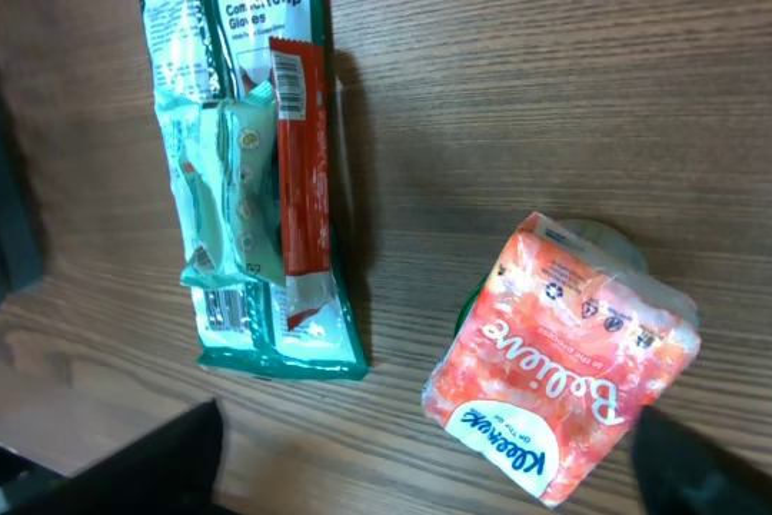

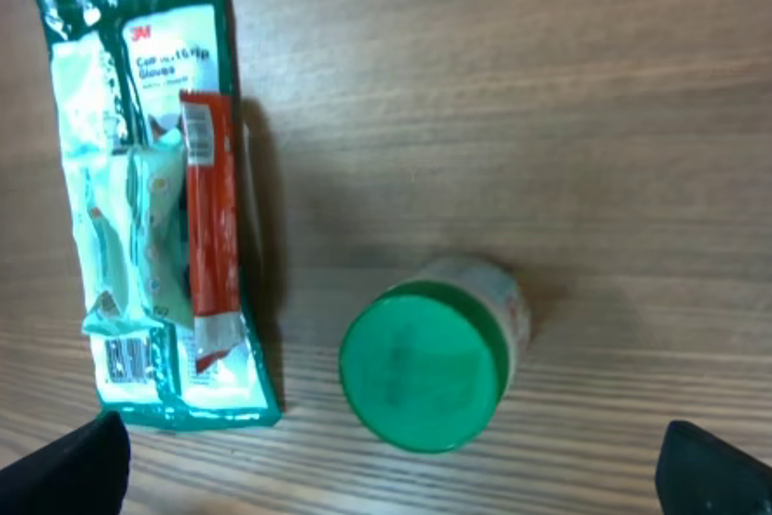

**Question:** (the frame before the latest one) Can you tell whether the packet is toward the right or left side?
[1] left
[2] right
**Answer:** [2]

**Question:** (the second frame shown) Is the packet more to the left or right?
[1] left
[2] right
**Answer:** [1]

